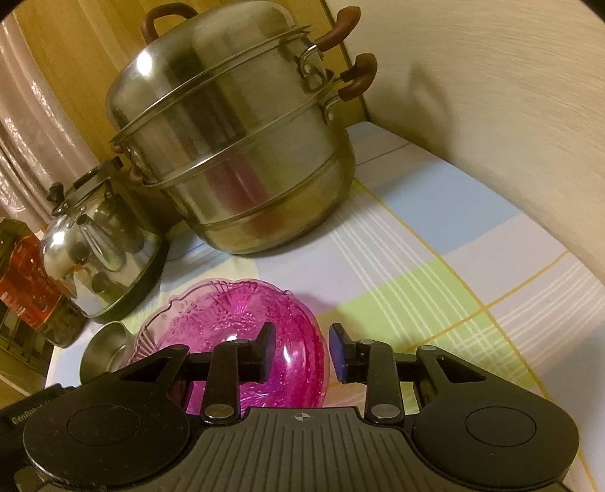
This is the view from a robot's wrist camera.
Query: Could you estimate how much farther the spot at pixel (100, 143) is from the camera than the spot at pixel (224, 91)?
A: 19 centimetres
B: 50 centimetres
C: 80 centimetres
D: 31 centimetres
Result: A
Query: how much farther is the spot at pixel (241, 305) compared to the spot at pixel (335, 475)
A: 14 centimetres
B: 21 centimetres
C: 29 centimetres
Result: B
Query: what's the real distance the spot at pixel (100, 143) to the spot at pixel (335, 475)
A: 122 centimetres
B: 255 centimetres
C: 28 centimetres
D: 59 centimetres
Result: D
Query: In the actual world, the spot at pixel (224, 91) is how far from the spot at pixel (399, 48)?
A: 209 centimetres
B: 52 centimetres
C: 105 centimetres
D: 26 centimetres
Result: D
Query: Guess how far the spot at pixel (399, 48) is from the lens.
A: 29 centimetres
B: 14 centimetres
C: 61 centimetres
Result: A
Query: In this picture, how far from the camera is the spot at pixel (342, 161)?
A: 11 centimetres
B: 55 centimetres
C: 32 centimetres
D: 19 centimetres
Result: C
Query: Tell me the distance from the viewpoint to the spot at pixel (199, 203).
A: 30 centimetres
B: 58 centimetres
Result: A
